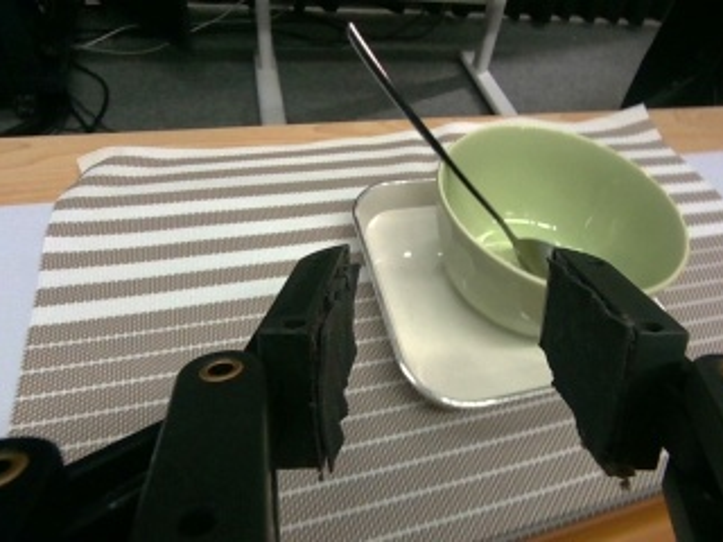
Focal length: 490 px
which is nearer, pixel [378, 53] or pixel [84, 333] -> Pixel [84, 333].
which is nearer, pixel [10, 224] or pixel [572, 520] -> Pixel [572, 520].
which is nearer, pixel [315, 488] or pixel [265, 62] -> Pixel [315, 488].
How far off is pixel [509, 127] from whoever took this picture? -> 261 mm.
